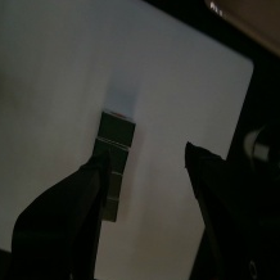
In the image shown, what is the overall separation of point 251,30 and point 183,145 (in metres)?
0.15

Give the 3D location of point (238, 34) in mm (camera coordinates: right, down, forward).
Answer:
(140, -113, 282)

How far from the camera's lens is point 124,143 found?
0.872ft

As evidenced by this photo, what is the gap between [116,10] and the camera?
0.844 ft

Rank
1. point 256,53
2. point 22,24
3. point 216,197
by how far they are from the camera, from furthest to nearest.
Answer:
1. point 256,53
2. point 22,24
3. point 216,197

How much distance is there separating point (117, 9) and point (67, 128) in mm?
135

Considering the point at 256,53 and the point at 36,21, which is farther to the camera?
the point at 256,53

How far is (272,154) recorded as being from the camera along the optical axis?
310 mm

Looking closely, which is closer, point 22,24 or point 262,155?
point 22,24

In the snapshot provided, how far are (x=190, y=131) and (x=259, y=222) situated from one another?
225 mm

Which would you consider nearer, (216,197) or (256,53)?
(216,197)

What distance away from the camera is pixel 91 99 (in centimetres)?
26.7

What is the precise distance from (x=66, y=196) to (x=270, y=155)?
1.061ft

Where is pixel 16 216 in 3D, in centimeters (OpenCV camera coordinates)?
(-16.9, 7.8, 27.1)

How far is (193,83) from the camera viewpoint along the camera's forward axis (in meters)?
0.28

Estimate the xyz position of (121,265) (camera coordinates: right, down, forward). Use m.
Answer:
(-0.028, 0.140, 0.301)

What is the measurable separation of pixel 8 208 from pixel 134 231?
174 millimetres

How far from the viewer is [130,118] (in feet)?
0.91

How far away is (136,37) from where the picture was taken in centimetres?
26.5

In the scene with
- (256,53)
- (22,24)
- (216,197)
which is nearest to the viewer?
(216,197)

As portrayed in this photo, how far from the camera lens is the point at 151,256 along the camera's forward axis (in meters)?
0.31

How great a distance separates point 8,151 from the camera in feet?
0.85

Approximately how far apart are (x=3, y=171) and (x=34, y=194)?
0.148ft
